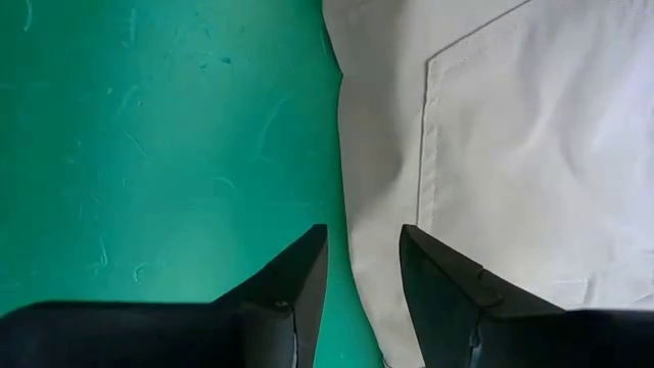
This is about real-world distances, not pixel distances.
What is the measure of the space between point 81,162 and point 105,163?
0.010 metres

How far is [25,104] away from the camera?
14.3 cm

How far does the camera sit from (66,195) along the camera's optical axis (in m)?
0.151

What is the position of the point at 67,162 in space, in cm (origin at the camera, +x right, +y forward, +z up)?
(-12.0, 14.9, 1.2)

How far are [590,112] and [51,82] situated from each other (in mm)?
275

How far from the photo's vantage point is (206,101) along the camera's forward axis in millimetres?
157

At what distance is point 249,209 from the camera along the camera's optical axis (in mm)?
169

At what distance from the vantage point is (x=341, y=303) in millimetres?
188

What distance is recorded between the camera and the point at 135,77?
5.89 inches

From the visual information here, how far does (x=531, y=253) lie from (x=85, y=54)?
0.851ft

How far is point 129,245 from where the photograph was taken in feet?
0.525

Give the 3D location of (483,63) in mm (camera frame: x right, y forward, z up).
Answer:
(80, 170, 64)

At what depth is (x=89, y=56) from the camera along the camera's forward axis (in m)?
0.145

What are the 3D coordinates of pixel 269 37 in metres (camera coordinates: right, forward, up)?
(-0.029, 0.158, 0.072)

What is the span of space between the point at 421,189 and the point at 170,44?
5.62 inches

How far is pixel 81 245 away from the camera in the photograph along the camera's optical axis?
15.6 centimetres

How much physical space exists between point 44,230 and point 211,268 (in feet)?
0.251

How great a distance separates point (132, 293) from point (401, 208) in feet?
0.474
